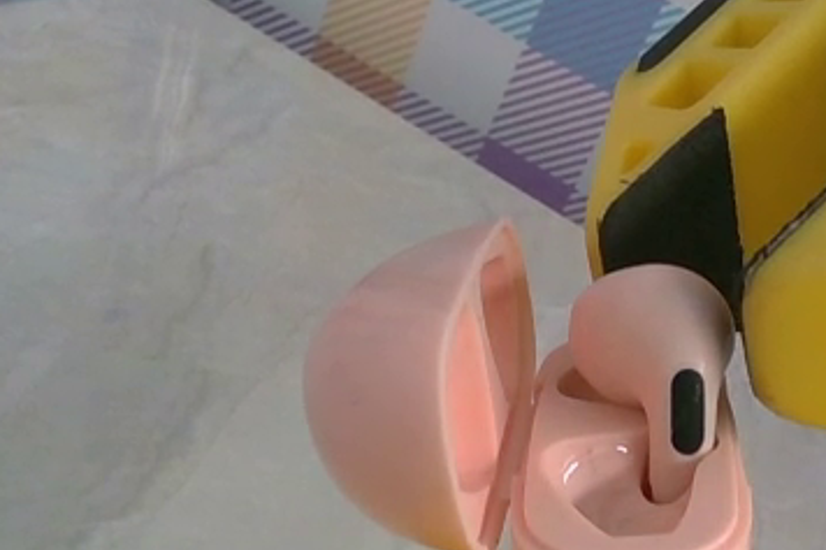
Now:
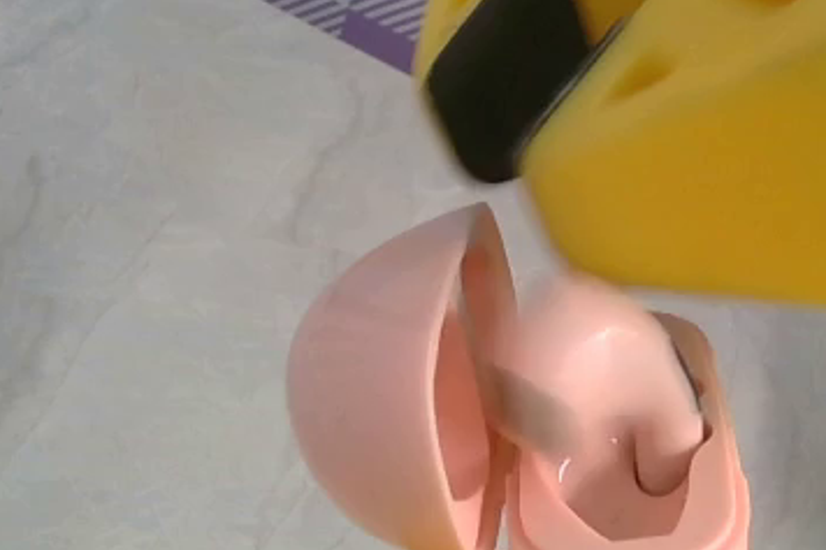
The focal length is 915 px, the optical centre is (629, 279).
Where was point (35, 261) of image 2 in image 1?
[198, 338]
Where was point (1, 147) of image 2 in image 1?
[181, 236]
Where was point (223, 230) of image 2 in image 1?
hidden
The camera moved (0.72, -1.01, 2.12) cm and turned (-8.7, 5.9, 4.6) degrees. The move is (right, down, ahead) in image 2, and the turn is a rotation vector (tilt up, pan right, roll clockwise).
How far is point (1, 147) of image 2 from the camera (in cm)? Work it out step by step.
Match in image 1: (181, 236)
Lens distortion: too large to triangulate
Estimated depth: about 44.1 cm
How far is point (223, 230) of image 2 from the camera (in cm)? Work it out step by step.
Match in image 1: hidden, so can't triangulate
Estimated depth: about 46.5 cm
